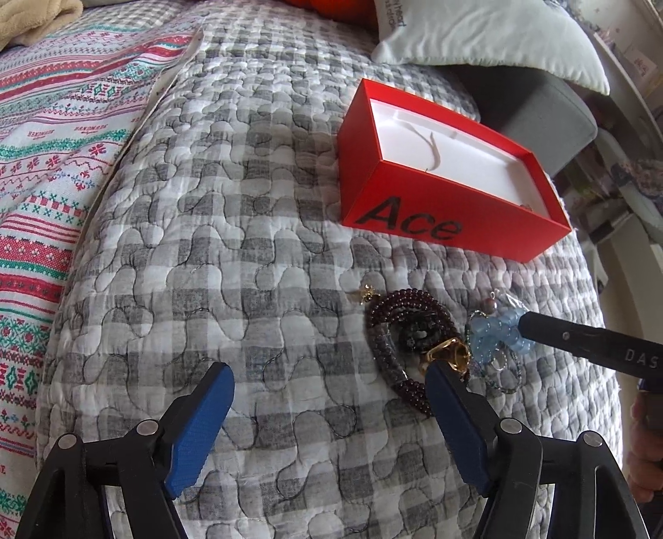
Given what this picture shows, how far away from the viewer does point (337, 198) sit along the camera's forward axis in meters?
0.199

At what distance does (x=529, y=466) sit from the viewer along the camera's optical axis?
5.0 centimetres

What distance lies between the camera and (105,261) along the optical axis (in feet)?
0.444

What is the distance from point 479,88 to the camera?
1.332 ft

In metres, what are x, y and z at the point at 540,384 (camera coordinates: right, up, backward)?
(0.157, -0.080, -0.183)

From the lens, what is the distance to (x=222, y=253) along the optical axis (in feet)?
0.503

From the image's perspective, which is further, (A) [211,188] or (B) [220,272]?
(A) [211,188]

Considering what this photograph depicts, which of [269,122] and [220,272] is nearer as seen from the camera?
[220,272]

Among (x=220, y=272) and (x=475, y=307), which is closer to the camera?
(x=220, y=272)

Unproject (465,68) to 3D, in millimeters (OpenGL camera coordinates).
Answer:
(249, 393, -432)

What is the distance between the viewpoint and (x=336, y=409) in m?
0.134

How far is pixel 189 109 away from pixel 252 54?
0.559 ft

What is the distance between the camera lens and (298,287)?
15.9cm

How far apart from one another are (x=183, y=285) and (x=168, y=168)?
0.086 meters

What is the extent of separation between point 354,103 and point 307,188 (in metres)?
0.071

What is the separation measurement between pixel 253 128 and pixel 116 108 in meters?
0.176

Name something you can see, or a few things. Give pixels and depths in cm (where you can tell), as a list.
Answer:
- grey-and-white checked quilt (249, 249): 16.0 cm
- dark garnet bead strand (398, 319)
- gold ring (450, 353)

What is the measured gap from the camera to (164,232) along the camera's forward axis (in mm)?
150
